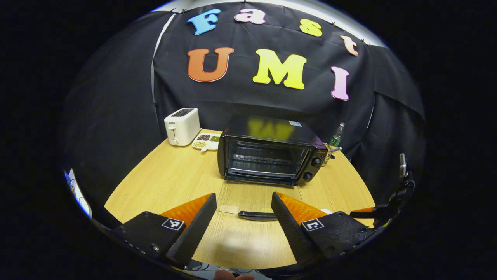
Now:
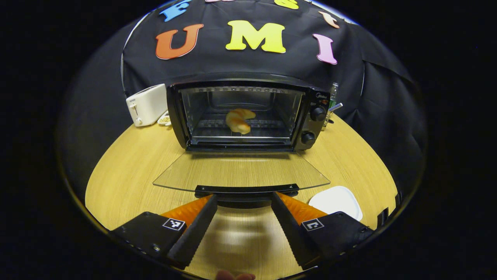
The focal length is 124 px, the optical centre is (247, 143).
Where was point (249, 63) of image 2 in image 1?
[271, 97]
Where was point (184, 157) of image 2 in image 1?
[221, 181]
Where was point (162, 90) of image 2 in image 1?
[194, 114]
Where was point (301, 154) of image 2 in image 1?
[301, 185]
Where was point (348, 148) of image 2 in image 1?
[340, 181]
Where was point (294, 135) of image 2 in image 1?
[299, 174]
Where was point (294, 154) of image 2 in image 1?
[296, 186]
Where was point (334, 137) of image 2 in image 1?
[331, 172]
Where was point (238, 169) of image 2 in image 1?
[259, 193]
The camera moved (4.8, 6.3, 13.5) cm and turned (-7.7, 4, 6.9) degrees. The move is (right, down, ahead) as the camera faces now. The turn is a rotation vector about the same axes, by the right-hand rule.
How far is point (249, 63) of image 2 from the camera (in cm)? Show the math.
Match in image 1: (271, 97)
Lens distortion: too large to triangulate
Depth ≈ 53.3 cm
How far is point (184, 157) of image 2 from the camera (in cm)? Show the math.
Match in image 1: (221, 181)
Lens distortion: too large to triangulate
Depth ≈ 27.4 cm
